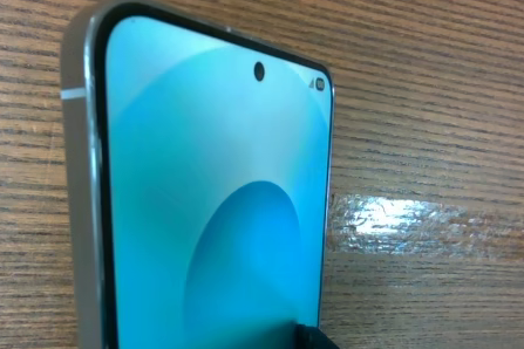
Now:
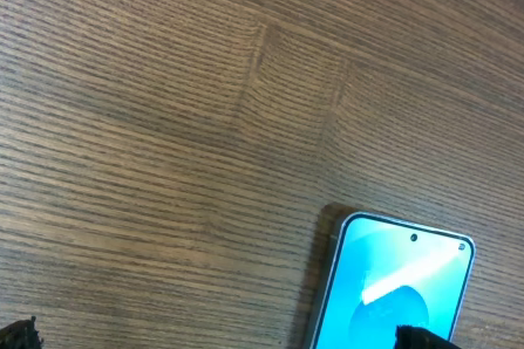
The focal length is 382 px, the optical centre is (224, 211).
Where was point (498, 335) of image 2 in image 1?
[491, 231]
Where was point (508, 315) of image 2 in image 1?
[503, 199]
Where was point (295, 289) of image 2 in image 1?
hidden
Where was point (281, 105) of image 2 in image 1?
out of view
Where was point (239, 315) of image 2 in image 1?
[24, 256]
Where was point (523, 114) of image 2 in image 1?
out of view
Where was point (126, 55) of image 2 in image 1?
out of view
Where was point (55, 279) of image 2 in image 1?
out of view
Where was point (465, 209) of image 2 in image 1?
[411, 30]
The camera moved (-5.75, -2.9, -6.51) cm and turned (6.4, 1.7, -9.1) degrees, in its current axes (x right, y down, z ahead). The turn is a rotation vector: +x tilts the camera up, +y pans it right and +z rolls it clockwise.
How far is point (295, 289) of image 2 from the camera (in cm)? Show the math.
Same point in image 1: hidden, so can't triangulate
Depth by eye ≈ 15.7 cm
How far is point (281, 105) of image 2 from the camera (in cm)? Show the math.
Same point in image 1: out of view, so can't triangulate
Depth by eye ≈ 14.6 cm
